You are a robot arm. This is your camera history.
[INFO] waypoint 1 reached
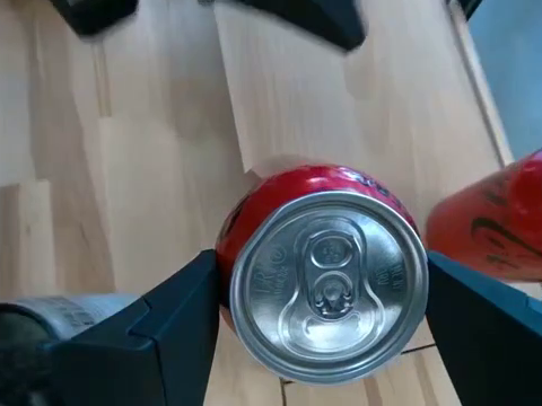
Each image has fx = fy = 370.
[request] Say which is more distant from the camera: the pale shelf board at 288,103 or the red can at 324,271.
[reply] pale shelf board
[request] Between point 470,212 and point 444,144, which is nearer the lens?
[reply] point 470,212
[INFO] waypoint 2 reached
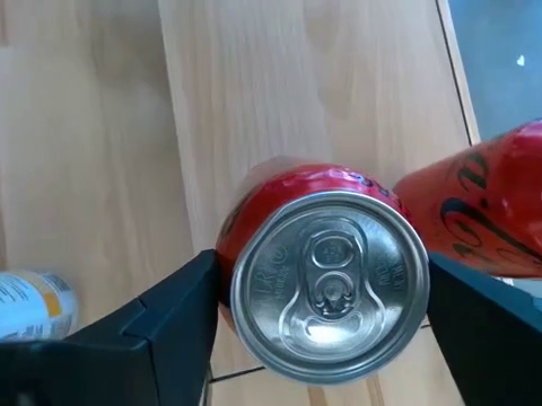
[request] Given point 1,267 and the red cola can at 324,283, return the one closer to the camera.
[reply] red cola can at 324,283
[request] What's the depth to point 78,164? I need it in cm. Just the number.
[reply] 25.7
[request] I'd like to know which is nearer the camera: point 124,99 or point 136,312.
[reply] point 136,312
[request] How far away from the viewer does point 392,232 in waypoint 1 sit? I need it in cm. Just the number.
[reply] 9.1
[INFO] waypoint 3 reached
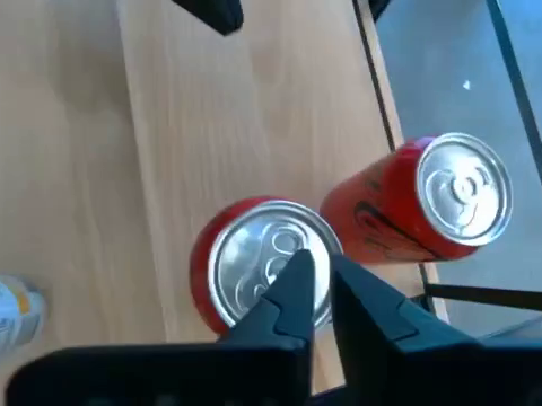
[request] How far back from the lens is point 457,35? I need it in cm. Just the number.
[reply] 153.7
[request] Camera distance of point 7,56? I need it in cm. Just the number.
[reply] 29.5
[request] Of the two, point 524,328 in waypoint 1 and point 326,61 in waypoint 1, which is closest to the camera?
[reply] point 524,328 in waypoint 1
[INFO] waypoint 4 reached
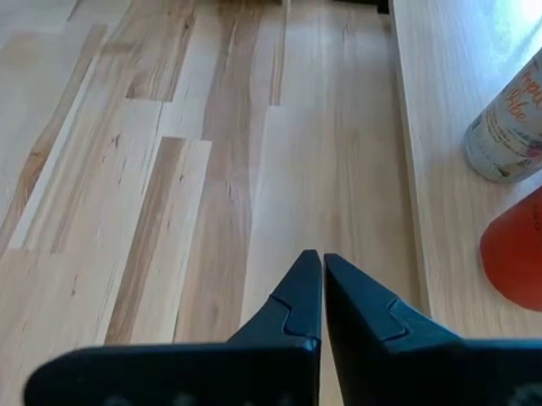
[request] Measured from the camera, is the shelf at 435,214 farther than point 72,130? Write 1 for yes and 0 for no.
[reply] 0
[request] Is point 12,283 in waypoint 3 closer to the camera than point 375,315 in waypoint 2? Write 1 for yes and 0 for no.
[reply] 0
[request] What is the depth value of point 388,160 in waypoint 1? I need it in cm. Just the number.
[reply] 27.5
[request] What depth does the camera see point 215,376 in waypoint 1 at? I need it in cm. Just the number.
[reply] 28.2
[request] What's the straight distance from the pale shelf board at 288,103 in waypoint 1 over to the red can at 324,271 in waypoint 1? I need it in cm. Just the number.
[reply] 21.6
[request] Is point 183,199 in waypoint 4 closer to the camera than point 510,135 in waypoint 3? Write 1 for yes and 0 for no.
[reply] 1
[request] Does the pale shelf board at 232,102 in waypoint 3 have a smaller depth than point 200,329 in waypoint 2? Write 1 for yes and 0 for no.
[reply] 0
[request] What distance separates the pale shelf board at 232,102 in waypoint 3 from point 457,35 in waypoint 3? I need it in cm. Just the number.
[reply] 164.9
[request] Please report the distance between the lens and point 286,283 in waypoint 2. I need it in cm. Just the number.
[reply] 9.2
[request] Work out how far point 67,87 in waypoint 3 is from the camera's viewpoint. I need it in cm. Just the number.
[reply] 30.0
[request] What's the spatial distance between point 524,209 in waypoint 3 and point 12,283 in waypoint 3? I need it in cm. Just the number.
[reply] 170.4
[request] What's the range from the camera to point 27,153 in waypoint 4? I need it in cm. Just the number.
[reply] 31.7
